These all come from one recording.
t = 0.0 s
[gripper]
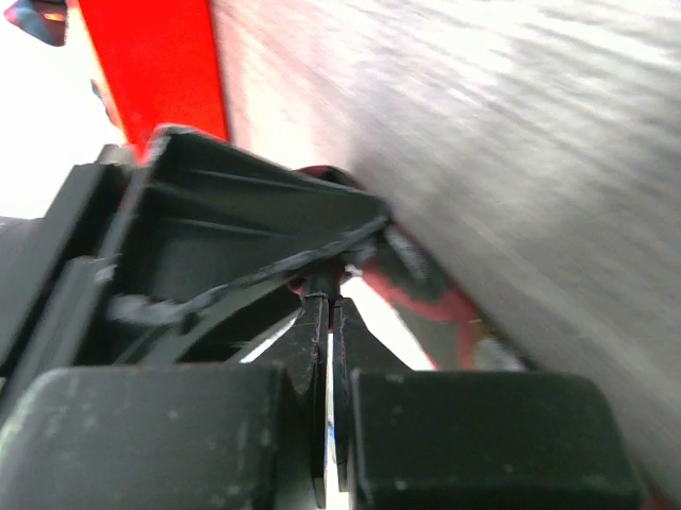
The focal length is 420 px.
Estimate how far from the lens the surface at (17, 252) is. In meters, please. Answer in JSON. {"estimate_m": 0.117}
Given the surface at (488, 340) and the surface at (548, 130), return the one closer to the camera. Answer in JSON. {"estimate": "surface at (548, 130)"}
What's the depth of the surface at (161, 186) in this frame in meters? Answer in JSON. {"estimate_m": 0.127}
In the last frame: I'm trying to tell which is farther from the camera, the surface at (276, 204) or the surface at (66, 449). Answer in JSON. {"estimate": "surface at (276, 204)"}
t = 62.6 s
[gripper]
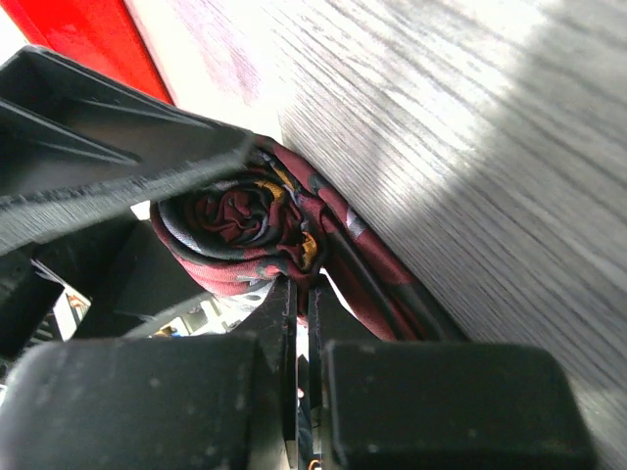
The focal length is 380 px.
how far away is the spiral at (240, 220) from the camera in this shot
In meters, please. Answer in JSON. {"estimate_m": 0.137}
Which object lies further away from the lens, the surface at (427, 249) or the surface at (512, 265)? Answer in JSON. {"estimate": "surface at (427, 249)"}
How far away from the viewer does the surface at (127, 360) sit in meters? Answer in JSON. {"estimate_m": 0.033}
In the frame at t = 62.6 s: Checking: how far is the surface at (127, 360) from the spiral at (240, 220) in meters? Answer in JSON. {"estimate_m": 0.106}
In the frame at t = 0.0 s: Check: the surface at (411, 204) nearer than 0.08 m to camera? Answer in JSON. {"estimate": false}
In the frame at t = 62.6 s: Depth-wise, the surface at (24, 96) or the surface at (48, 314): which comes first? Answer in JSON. {"estimate": "surface at (24, 96)"}
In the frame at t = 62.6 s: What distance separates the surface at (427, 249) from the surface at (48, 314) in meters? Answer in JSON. {"estimate_m": 0.164}
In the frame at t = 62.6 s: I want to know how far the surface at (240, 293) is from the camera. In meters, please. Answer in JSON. {"estimate_m": 0.139}
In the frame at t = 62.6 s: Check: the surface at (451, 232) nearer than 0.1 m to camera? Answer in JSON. {"estimate": true}
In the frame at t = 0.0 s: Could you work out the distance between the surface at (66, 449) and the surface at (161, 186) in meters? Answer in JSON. {"estimate_m": 0.109}
